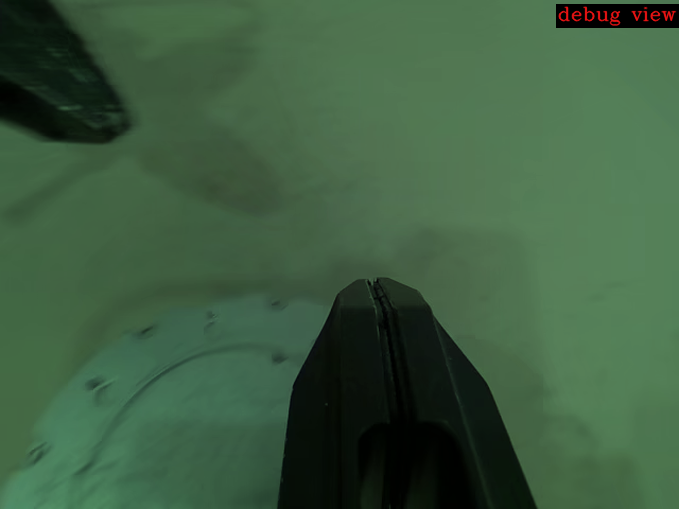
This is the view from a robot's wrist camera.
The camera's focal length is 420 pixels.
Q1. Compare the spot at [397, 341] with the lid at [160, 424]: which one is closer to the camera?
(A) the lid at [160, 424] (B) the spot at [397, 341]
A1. B

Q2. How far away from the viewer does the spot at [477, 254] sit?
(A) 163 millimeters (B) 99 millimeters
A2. A

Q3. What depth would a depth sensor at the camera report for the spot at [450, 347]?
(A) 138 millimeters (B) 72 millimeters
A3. B

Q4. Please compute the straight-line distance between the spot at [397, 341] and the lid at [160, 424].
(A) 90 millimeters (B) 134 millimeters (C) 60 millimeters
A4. C

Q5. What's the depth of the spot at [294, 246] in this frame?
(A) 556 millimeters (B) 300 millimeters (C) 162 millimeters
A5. C

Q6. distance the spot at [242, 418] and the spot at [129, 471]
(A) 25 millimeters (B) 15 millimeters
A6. A

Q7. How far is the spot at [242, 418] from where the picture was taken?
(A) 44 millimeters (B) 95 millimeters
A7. B

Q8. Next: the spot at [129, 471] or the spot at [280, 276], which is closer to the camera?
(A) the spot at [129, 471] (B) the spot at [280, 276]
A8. A

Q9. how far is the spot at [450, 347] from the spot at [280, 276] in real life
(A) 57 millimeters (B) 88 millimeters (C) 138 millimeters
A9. B

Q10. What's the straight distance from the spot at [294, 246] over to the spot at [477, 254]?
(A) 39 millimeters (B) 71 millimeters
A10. B

